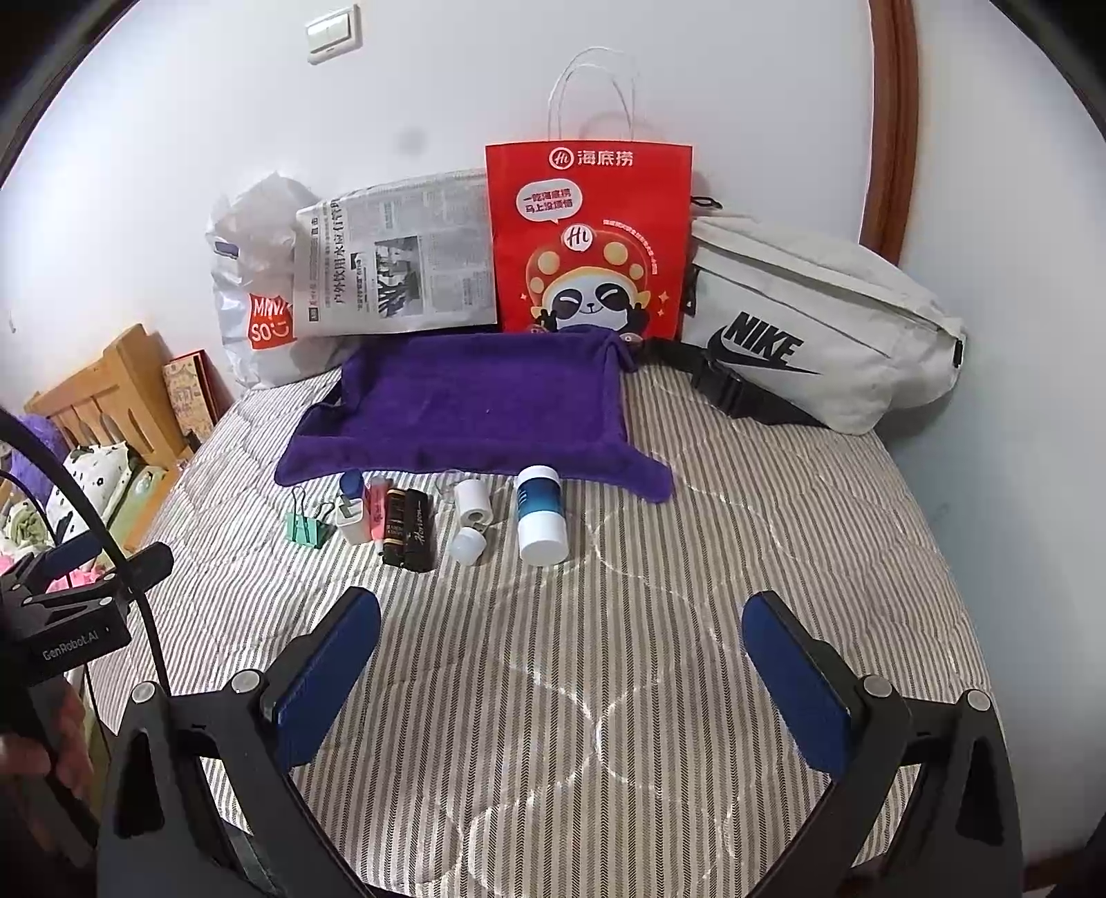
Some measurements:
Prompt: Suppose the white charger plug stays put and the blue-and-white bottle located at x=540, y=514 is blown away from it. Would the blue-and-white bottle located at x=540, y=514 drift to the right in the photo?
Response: yes

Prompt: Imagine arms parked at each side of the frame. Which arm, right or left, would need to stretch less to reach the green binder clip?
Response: left

